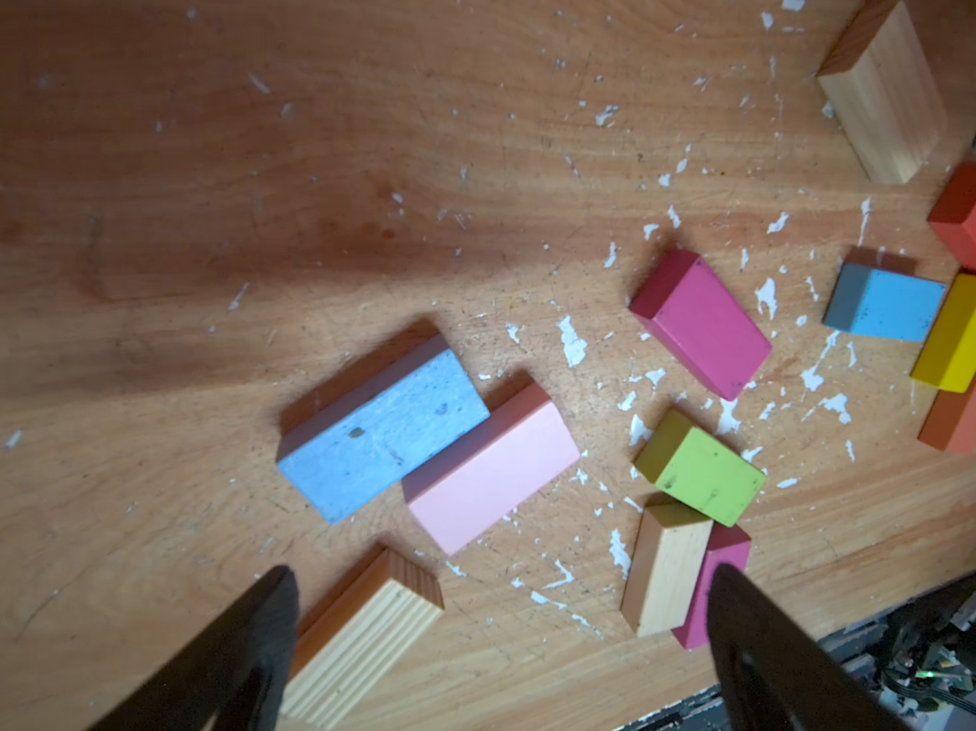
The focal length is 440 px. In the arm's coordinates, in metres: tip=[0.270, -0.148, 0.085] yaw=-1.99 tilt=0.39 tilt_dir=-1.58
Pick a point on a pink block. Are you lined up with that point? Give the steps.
Pink block: pixel (509, 457)
Going straight down, the gripper lands at: (441, 453)
Gap right in the image ≈ 0.023 m
Gap up in the image ≈ -0.005 m
Image right, in the arm's axes = (cos(yaw), sin(yaw)) = (cos(-1.99), sin(-1.99)) = (-0.407, -0.913)
Image up, in the arm's axes = (-sin(yaw), cos(yaw)) = (0.913, -0.407)
Move = gap right * image right + gap up * image up = 0.023 * (-0.407, -0.913) + (-0.005) * (0.913, -0.407) = (-0.014, -0.019) m
Target = tip + move = (0.270, -0.148) + (-0.014, -0.019) = (0.256, -0.167) m
Length of the move = sqrt((-0.014)^2 + (-0.019)^2) = 0.024 m
Lined up (within 0.02 m)? 0.024 >= 0.02, so no
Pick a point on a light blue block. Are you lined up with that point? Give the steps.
Light blue block: pixel (380, 432)
Going straight down, the gripper lands at: (441, 453)
Gap right in the image ≈ -0.019 m
Gap up in the image ≈ 0.011 m
Image right, in the arm's axes = (cos(yaw), sin(yaw)) = (cos(-1.99), sin(-1.99)) = (-0.407, -0.913)
Image up, in the arm's axes = (-sin(yaw), cos(yaw)) = (0.913, -0.407)
Move = gap right * image right + gap up * image up = -0.019 * (-0.407, -0.913) + 0.011 * (0.913, -0.407) = (0.018, 0.013) m
Target = tip + move = (0.270, -0.148) + (0.018, 0.013) = (0.288, -0.135) m
Length of the move = sqrt(0.018^2 + 0.013^2) = 0.022 m
Lined up (within 0.02 m)? 0.022 >= 0.02, so no
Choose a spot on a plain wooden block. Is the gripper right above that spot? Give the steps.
Plain wooden block: pixel (877, 79)
Going straight down, the gripper lands at: (441, 453)
Gap right in the image ≈ 0.167 m
Gap up in the image ≈ 0.113 m
Image right, in the arm's axes = (cos(yaw), sin(yaw)) = (cos(-1.99), sin(-1.99)) = (-0.407, -0.913)
Image up, in the arm's axes = (-sin(yaw), cos(yaw)) = (0.913, -0.407)
Move = gap right * image right + gap up * image up = 0.167 * (-0.407, -0.913) + 0.113 * (0.913, -0.407) = (0.035, -0.198) m
Target = tip + move = (0.270, -0.148) + (0.035, -0.198) = (0.305, -0.346) m
Length of the move = sqrt(0.035^2 + (-0.198)^2) = 0.201 m
Lined up (within 0.02 m)? 0.201 >= 0.02, so no
